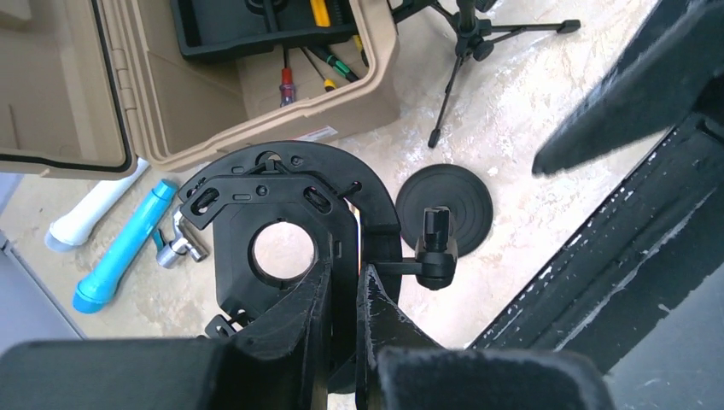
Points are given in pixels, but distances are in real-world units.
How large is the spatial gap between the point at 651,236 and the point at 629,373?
0.14m

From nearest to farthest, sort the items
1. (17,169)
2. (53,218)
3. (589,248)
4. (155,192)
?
1. (17,169)
2. (589,248)
3. (155,192)
4. (53,218)

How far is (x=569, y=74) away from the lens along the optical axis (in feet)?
1.29

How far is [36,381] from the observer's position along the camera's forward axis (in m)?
0.03

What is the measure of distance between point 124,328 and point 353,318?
619 mm

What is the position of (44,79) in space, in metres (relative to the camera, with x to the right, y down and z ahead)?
(-0.276, -0.110, 0.311)

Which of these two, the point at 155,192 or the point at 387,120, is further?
the point at 155,192

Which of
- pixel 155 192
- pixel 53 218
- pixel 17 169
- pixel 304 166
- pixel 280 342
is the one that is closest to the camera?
pixel 280 342

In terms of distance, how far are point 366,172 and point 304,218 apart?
0.04 metres

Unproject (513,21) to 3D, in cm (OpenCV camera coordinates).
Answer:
(16.4, -20.9, 40.9)

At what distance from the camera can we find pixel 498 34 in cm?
41.2

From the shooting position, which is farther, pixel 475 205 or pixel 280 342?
pixel 475 205

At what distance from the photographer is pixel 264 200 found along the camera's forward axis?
15.2 cm

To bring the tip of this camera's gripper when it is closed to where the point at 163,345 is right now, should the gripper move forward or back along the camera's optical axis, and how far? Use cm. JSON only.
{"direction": "back", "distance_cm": 11.5}

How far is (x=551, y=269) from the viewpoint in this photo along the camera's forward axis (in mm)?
396

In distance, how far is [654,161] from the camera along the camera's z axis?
14.53 inches

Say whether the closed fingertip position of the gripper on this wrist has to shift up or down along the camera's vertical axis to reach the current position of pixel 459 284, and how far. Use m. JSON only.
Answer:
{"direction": "down", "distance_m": 0.065}

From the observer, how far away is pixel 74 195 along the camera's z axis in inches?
23.11

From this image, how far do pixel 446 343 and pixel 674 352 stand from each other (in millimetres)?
225

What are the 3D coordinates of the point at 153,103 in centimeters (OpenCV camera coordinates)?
(-20.0, -9.7, 33.8)

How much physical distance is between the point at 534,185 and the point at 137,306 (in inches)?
22.84

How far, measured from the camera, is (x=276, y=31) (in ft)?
1.39

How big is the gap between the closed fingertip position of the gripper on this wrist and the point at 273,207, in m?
0.04

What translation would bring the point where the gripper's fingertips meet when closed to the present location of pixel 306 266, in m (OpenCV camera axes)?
(-0.072, 0.051, 0.328)

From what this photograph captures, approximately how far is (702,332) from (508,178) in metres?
0.24

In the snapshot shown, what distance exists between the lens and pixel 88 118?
325mm

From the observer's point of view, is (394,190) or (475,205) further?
(394,190)
